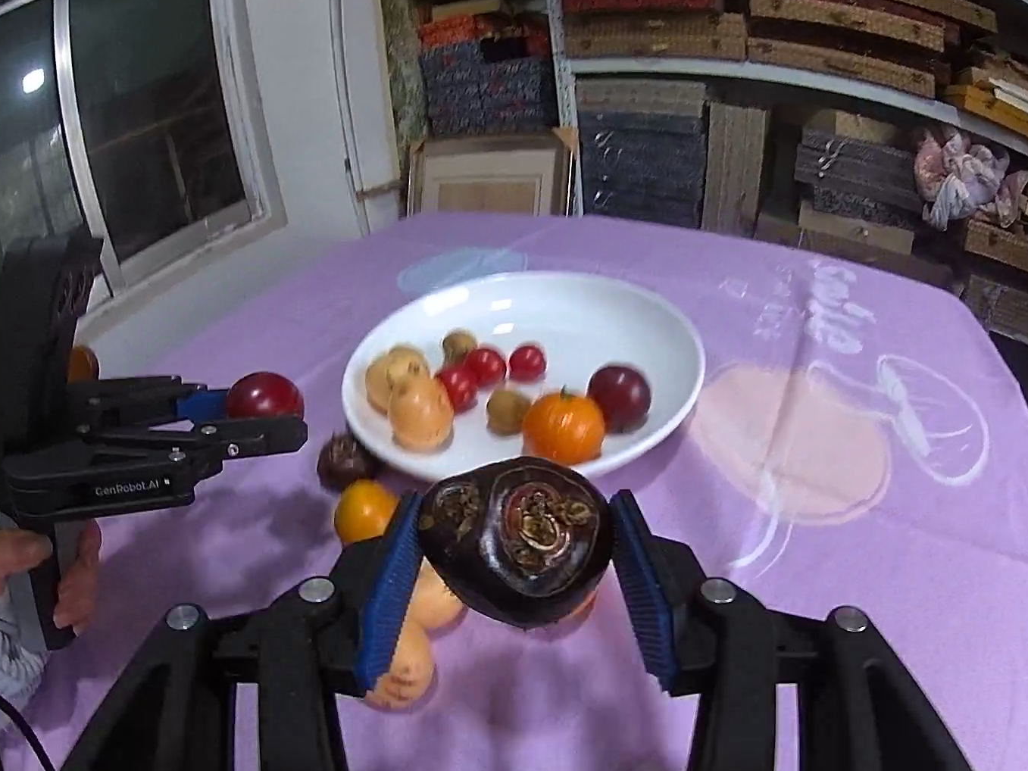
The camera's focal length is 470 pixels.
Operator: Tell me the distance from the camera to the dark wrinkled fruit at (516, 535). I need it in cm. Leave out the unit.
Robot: 10.6
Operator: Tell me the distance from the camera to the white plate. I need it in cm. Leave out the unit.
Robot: 39.6
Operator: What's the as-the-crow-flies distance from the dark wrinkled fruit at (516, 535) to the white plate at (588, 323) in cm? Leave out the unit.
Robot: 31.0
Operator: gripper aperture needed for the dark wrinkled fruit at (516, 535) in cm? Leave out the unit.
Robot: 4.5
